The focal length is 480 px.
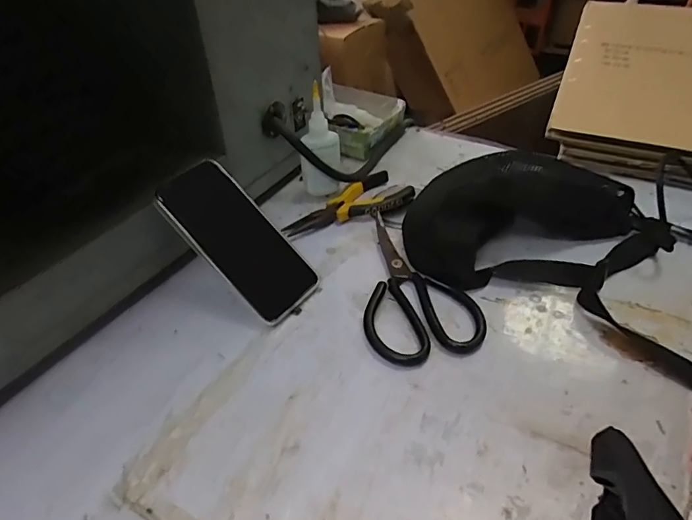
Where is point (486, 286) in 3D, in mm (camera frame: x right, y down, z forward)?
(134, 26, 462)

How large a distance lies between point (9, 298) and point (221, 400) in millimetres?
177

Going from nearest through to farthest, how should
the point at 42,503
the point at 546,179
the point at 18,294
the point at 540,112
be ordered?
the point at 42,503 → the point at 18,294 → the point at 546,179 → the point at 540,112

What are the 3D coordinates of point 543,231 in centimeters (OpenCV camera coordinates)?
(20.9, -3.0, 50.8)

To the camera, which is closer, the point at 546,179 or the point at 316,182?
the point at 546,179

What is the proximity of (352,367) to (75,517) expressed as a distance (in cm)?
21.7

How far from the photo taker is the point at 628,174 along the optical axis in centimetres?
59.2

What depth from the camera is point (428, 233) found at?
45.0 cm

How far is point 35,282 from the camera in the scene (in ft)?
1.236

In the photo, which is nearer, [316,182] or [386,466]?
[386,466]

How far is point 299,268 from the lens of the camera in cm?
46.4

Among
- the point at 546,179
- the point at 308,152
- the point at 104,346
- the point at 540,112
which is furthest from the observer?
the point at 540,112

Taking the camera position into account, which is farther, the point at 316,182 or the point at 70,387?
the point at 316,182

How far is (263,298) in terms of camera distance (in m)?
0.439

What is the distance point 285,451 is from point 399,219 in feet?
0.946

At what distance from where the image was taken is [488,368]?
39.3cm

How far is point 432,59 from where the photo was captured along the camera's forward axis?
2.181 meters

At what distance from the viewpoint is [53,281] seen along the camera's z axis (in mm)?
386

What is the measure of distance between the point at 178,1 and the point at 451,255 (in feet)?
1.062

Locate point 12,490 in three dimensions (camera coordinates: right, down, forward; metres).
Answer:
(-0.229, 0.159, 0.331)

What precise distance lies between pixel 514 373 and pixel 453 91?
1.978 meters

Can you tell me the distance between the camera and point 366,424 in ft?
1.190

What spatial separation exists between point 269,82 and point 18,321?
335 millimetres
